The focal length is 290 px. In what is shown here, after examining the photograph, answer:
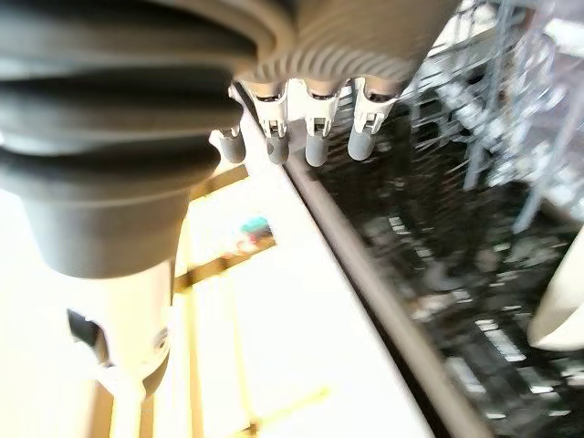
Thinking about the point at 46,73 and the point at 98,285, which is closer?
the point at 46,73

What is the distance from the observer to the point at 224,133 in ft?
0.45

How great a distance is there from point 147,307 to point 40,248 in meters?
0.03

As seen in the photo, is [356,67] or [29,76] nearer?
[29,76]

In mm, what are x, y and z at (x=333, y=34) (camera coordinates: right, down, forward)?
(12, -42, 61)

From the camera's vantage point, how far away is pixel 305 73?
0.237ft

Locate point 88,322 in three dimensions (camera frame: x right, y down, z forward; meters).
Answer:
(-0.049, 0.023, 0.075)

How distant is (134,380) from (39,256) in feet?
0.18

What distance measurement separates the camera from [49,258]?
62mm

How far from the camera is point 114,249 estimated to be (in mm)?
61

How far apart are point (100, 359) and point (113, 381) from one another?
20 millimetres

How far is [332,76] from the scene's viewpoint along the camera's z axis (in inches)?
2.99

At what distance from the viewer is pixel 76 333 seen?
0.07m

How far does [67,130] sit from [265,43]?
0.04 m

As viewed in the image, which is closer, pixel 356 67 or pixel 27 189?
pixel 27 189

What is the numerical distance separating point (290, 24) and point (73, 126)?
0.04 m

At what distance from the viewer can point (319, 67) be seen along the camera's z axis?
0.07 m

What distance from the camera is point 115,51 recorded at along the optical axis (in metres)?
0.04

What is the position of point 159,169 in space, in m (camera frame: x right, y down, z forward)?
(-0.023, -0.012, 0.056)

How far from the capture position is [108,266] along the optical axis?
63 mm
